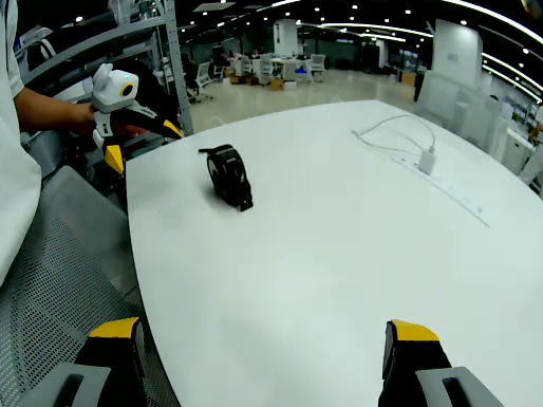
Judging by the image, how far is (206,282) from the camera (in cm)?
24.8

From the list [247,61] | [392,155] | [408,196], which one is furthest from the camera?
[247,61]

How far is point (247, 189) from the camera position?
36.5 centimetres

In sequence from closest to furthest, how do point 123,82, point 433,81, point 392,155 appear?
point 123,82 → point 392,155 → point 433,81

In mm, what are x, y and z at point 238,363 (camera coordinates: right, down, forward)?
(-31, 155, 176)

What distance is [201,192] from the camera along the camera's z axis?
40.3cm

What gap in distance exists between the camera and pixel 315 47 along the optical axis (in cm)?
461.9

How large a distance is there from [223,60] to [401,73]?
431.6 cm

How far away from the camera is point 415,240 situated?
0.278m

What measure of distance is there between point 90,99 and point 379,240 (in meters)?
0.531

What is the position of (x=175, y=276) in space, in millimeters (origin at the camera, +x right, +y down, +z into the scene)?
(-122, 93, 256)

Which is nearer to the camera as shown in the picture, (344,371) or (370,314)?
(344,371)

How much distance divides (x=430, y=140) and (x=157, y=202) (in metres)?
0.750

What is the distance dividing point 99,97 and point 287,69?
14.410 feet

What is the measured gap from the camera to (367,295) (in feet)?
0.739

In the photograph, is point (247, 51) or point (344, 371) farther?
point (247, 51)

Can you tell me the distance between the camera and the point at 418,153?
1.552 ft

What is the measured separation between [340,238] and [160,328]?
10.03 inches

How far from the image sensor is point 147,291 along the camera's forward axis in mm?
242

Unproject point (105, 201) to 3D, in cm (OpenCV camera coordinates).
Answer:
(-30.7, -0.7, 33.1)

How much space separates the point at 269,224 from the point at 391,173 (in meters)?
0.276

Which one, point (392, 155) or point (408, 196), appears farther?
point (392, 155)

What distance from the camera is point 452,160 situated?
1.504 ft
